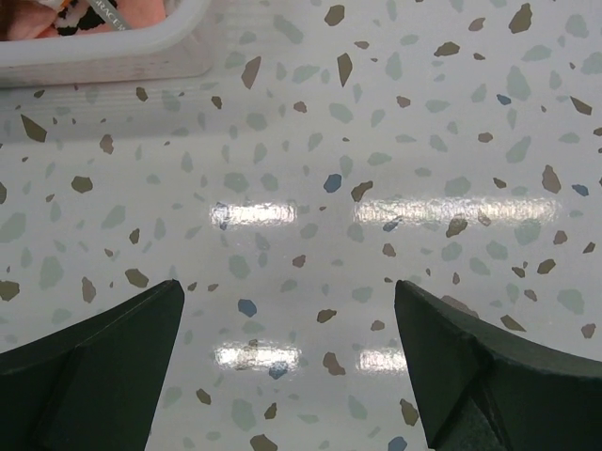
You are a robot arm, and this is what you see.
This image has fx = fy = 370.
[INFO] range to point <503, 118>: 11 inches
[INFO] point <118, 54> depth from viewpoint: 8 inches
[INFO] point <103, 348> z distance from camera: 4 inches
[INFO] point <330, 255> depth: 11 inches
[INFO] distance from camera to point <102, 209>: 12 inches
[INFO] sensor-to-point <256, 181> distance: 11 inches
